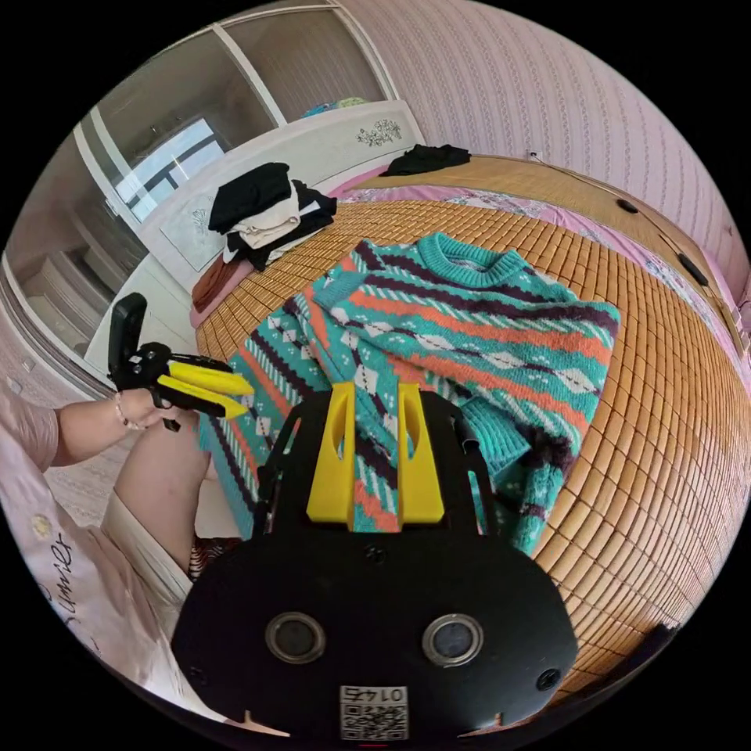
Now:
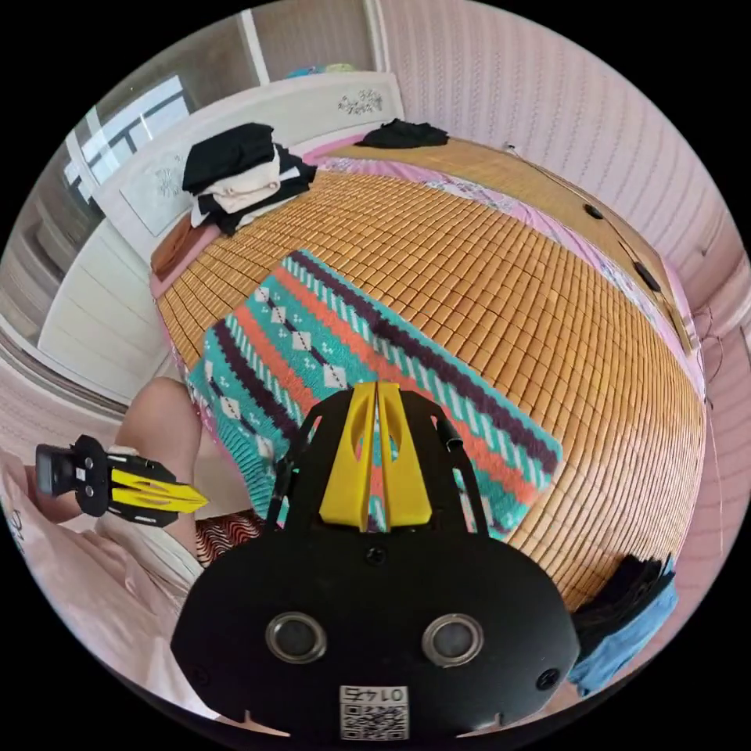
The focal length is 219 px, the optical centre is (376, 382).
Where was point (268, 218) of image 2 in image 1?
[295, 252]
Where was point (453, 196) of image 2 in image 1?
[476, 209]
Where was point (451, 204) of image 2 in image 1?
[474, 217]
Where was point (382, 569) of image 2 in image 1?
on the gripper
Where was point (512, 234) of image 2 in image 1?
[543, 238]
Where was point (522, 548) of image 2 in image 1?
hidden
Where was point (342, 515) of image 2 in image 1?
on the gripper
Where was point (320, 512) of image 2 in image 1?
on the gripper
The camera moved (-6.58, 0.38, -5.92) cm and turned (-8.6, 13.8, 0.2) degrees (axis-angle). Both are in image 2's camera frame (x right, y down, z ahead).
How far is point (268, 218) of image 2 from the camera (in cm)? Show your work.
Match in image 1: (295, 252)
Lens distortion: too large to triangulate
Depth: about 56.3 cm
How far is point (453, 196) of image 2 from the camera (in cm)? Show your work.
Match in image 1: (476, 209)
Lens distortion: too large to triangulate
Depth: about 52.6 cm
